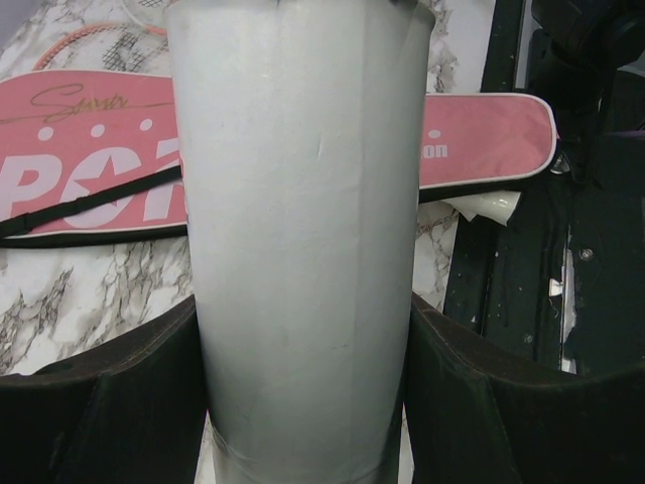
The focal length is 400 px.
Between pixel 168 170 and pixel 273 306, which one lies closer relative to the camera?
pixel 273 306

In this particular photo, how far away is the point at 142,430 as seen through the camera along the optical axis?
82 mm

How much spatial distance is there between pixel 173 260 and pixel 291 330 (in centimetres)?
34.7

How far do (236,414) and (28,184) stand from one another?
47.5cm

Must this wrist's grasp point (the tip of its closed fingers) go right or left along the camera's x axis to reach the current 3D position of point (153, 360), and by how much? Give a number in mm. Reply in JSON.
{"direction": "left", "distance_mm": 32}

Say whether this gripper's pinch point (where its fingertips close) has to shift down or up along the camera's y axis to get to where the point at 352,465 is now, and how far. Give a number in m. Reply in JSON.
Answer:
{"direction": "down", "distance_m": 0.038}

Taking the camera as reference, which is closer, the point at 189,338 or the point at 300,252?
the point at 300,252

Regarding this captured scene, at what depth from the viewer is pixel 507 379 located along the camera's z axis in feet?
0.206

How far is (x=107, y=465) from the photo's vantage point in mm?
71

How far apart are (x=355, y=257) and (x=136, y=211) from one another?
0.376 m

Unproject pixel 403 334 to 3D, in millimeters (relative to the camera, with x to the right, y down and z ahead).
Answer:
(21, 24, 106)

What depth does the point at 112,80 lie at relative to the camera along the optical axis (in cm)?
48.1

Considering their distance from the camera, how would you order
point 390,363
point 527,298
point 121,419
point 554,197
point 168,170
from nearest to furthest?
point 121,419
point 390,363
point 527,298
point 554,197
point 168,170

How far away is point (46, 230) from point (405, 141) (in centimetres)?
45.1

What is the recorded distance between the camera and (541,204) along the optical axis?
37.4 centimetres

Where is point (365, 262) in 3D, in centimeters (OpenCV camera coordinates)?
(0.9, 0.4, 8.7)

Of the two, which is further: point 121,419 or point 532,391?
point 121,419

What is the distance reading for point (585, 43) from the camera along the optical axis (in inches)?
12.25

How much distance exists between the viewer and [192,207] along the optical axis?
0.092 metres

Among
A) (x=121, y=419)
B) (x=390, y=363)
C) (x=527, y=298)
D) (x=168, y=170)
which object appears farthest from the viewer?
(x=168, y=170)

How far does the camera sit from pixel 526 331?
0.329m

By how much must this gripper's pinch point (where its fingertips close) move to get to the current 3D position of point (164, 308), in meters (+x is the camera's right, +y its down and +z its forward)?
(-0.149, 0.041, 0.232)

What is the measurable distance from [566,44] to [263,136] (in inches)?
14.17

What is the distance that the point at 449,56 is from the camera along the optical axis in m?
0.470

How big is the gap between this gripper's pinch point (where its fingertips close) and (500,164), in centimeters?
24.6

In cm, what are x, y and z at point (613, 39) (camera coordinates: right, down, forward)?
(22.3, -16.0, 30.2)

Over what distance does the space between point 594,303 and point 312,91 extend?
1.145ft
